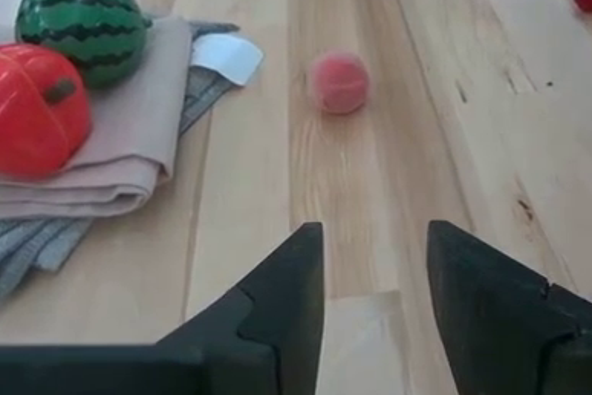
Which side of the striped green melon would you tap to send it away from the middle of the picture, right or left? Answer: Right
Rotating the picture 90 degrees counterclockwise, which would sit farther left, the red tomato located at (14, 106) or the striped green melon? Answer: The striped green melon
